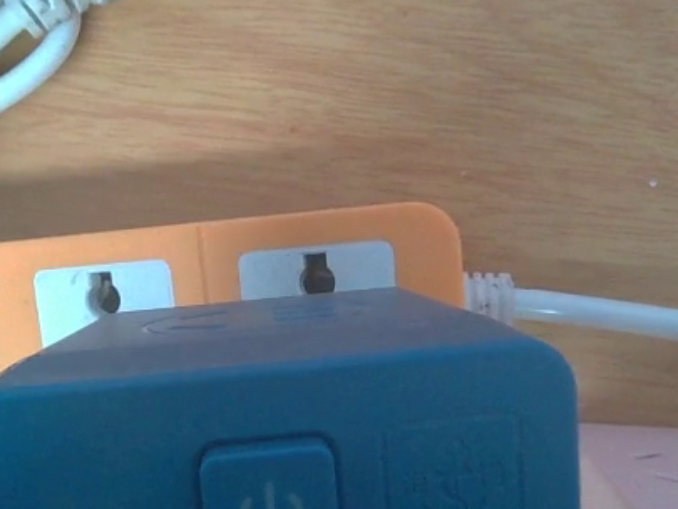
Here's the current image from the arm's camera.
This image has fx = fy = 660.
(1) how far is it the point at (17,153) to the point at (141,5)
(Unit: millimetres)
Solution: 53 mm
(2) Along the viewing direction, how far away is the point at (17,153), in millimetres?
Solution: 180 mm
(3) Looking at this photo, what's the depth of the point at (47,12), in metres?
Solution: 0.158 m
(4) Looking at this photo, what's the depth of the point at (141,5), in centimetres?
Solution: 17.5 cm
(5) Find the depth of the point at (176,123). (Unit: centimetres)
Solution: 17.5 cm
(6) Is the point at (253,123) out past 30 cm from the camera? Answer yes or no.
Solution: no
